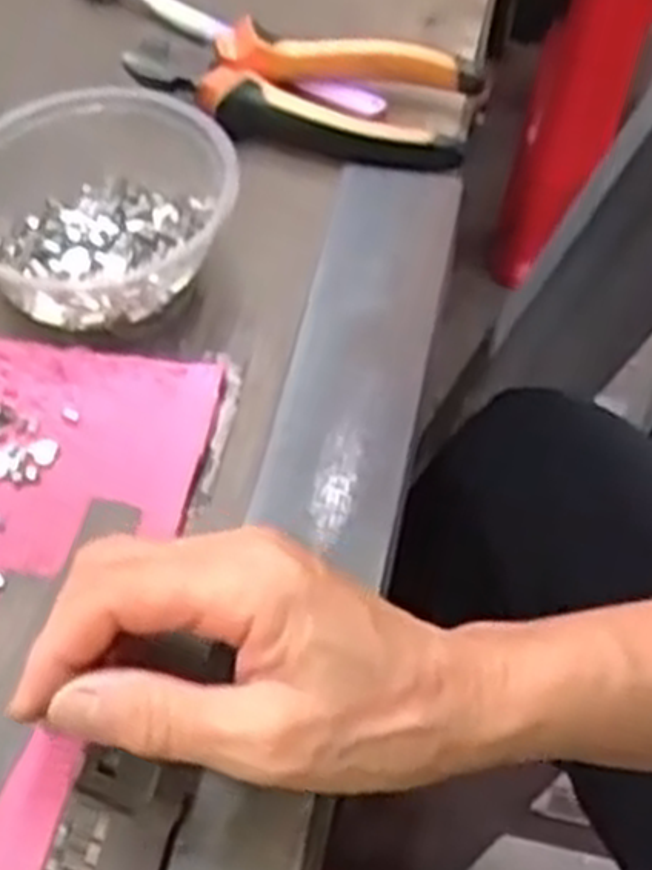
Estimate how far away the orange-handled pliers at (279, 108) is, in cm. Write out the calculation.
Opposite edges: (138, 48), (477, 95)
Actual span across the line of sight ≈ 14.8 cm
Span in the image = √((477 − 138)² + (95 − 48)²) = 342 px
Focal length ≈ 1230 px
Depth = focal length × actual span / span in the image = 1230 × 14.8 / 342 = 53.2 cm
